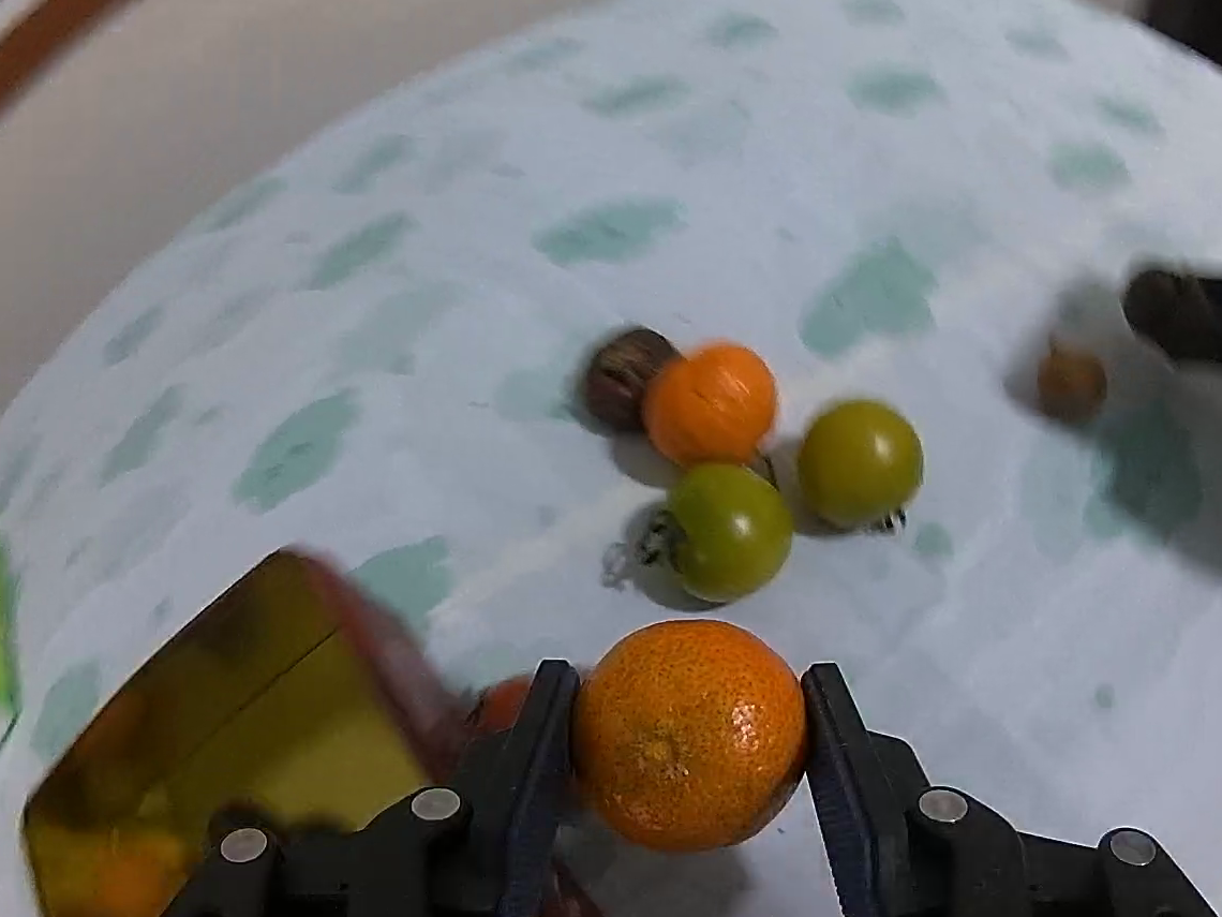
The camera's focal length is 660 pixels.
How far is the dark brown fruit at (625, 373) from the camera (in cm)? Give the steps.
True size ~ 3.6 cm
Endpoints: (602, 426), (647, 328)
Size in pixels = sqrt((647 - 602)**2 + (426 - 328)**2) = 108 px
Distance = focal length * true size / size in pixels = 660 * 3.6 / 108 = 22.0 cm
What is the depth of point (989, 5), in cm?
40.7
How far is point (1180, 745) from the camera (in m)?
0.15
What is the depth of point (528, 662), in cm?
18.8
